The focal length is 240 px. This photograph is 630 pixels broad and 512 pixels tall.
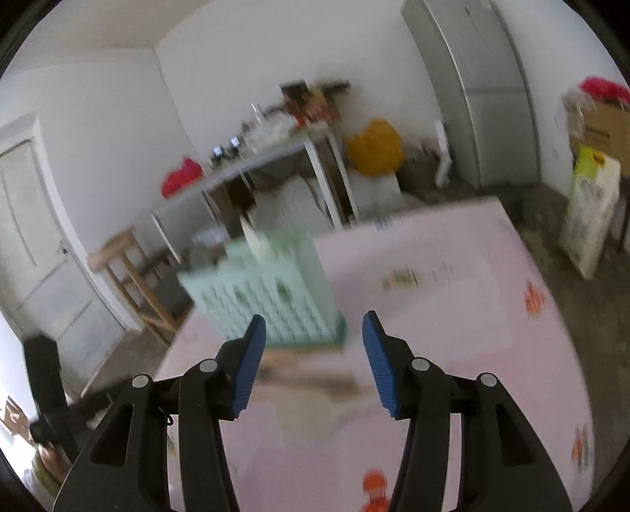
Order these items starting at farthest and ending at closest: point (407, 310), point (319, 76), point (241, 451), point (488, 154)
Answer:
point (319, 76) > point (488, 154) > point (407, 310) > point (241, 451)

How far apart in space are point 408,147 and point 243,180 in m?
1.509

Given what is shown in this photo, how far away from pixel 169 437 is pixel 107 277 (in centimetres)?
172.5

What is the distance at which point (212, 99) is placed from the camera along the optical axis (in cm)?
191.8

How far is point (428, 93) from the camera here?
4.927ft

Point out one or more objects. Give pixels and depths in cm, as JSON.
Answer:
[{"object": "grey refrigerator", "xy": [484, 94], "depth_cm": 98.0}, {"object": "pale handle", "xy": [254, 238], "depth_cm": 25.3}, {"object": "utensil basket", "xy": [268, 299], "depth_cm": 26.6}, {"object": "tabletop", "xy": [453, 315], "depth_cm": 26.0}, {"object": "chopsticks", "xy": [311, 378], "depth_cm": 26.6}]

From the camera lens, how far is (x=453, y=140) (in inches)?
60.62

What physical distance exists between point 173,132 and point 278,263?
8.905 feet

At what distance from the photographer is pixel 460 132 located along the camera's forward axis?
1370 millimetres

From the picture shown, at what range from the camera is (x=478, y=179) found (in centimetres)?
135.0

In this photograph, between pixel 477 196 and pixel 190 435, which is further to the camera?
pixel 477 196

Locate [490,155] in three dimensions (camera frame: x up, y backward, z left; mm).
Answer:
(717, -1206, -1216)

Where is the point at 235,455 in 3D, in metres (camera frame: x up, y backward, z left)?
(-0.219, -0.195, 0.086)

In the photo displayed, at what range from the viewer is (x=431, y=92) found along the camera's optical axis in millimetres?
1487

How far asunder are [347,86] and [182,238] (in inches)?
77.18

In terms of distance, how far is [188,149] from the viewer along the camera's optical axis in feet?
7.369

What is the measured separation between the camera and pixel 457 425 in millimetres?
152

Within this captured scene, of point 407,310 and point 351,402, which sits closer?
point 351,402
